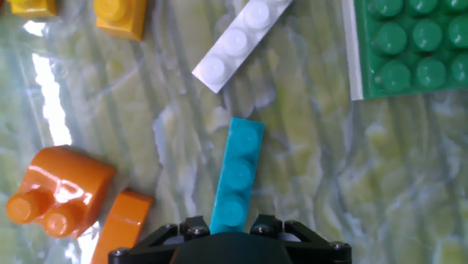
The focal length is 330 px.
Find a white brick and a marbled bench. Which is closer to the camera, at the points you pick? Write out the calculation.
White brick: at (238, 42), depth: about 29.9 cm
Marbled bench: at (307, 182), depth: about 34.7 cm
Depths: 29.9 < 34.7
Closer to the camera: white brick
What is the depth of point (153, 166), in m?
0.336
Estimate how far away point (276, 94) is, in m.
0.341
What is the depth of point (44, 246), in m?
0.333
